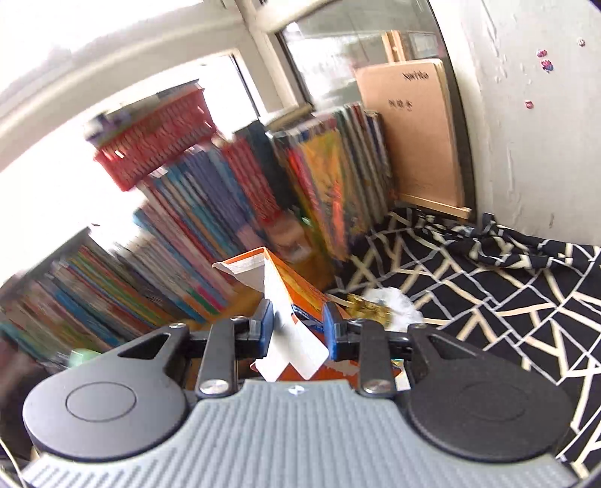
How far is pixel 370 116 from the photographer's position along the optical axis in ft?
1.47

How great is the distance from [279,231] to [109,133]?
0.30 m

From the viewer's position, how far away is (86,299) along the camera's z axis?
1.042 ft

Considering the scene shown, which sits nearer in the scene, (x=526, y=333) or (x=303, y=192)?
(x=526, y=333)

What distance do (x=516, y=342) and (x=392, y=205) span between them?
33.6 cm

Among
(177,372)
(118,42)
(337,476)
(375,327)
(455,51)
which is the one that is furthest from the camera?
(118,42)

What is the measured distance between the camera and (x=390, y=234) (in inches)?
19.39

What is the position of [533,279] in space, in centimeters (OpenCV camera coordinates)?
(34.7, 5.9, 30.2)

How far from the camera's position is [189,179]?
0.37 meters

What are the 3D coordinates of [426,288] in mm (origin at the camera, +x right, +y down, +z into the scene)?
(197, 74, 394)

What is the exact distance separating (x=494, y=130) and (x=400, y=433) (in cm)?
42.3

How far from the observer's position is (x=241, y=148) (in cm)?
40.8

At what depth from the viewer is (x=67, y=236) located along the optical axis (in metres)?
0.29

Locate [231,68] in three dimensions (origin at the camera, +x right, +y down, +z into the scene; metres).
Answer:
(-0.155, -0.397, 0.547)

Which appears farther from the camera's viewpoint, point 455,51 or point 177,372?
point 455,51

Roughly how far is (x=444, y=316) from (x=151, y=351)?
1.207ft

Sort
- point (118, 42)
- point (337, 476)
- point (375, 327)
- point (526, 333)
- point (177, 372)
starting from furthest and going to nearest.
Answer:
point (118, 42) > point (526, 333) > point (375, 327) > point (177, 372) > point (337, 476)

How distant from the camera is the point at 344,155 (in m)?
0.44

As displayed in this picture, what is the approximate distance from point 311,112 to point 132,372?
0.51 metres

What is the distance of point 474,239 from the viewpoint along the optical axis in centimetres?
38.9

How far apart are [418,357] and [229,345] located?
0.06 m

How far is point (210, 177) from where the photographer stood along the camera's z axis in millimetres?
396
